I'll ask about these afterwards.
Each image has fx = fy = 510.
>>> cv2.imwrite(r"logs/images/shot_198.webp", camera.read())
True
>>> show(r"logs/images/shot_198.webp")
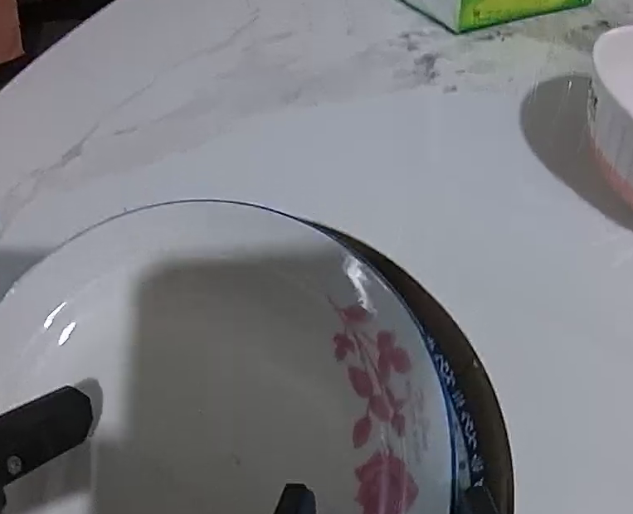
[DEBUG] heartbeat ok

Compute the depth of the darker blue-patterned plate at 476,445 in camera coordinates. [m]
Looks like 0.132 metres.
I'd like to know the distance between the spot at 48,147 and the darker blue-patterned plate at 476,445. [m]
Close to 0.325 metres.
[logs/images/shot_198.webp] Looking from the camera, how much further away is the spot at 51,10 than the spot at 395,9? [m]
The spot at 51,10 sits 1.718 metres further back.
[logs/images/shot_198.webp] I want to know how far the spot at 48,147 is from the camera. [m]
It's roughly 0.315 metres from the lens.
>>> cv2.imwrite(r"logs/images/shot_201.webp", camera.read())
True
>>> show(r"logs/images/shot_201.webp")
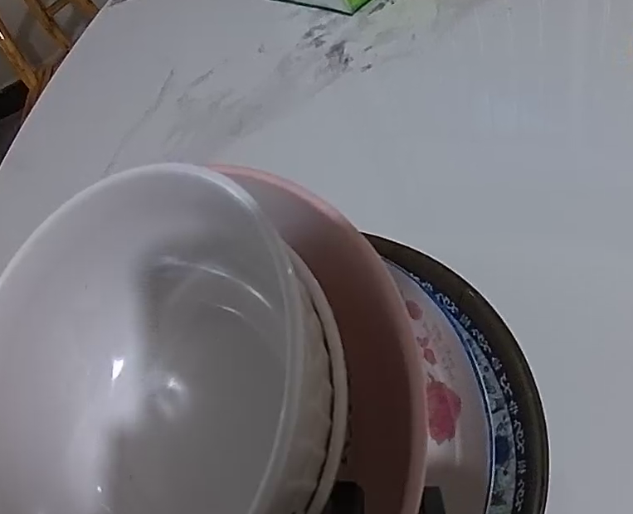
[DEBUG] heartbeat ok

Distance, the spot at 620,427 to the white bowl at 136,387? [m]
0.181 metres or so.
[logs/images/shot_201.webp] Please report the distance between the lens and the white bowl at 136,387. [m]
The camera is 0.155 metres from the white bowl at 136,387.
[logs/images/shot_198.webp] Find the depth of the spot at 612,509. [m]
I'd estimate 0.134 metres.
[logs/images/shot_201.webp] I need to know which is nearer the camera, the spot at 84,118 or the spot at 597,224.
The spot at 597,224.
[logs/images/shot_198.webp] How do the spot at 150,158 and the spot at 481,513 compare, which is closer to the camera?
The closer one is the spot at 481,513.
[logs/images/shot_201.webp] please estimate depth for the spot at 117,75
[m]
The depth is 0.433 metres.
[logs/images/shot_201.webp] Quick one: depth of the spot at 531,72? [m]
The camera is 0.264 metres from the spot at 531,72.
